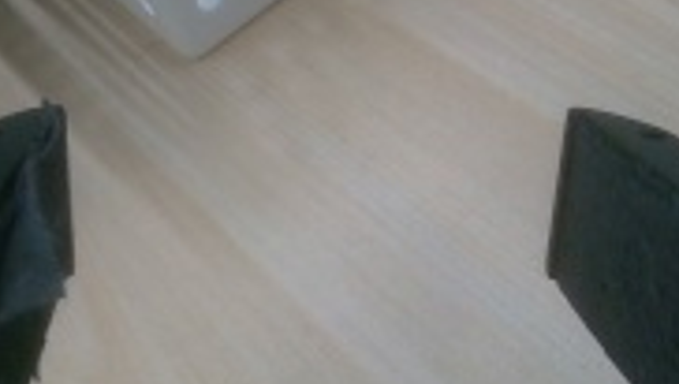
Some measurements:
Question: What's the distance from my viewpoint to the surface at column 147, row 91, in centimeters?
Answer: 24.7 centimeters

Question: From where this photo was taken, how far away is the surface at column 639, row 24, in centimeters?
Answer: 22.8 centimeters

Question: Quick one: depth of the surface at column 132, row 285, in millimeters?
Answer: 214 millimeters

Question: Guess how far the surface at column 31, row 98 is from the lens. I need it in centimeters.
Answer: 25.4 centimeters

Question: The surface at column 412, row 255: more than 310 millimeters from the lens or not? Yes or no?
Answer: No

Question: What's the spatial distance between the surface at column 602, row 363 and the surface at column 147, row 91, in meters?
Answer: 0.147 meters

